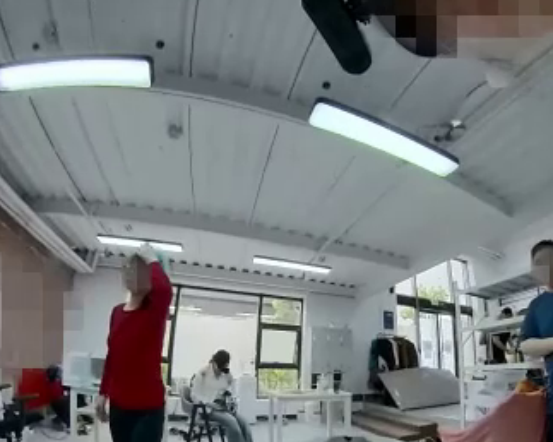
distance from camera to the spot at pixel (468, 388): 171.6 cm
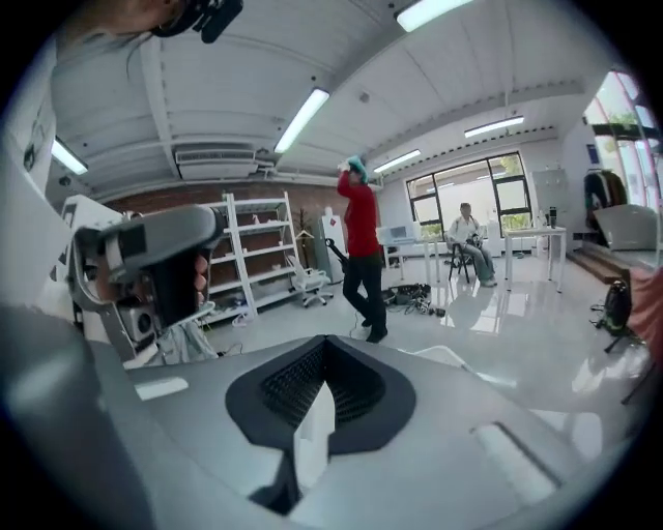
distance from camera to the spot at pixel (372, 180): 511.8 cm
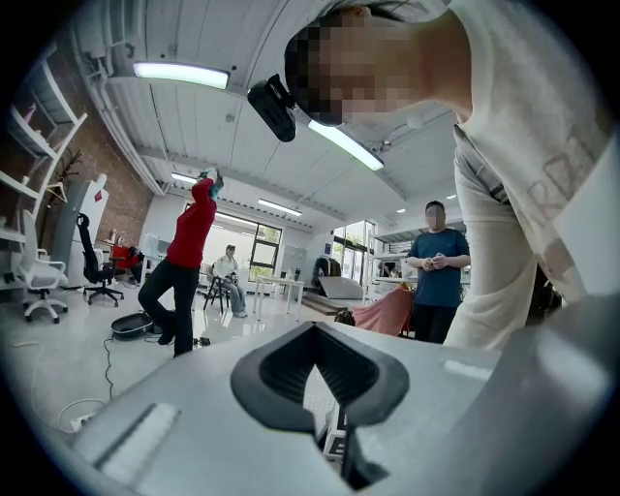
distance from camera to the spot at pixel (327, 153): 218.4 cm
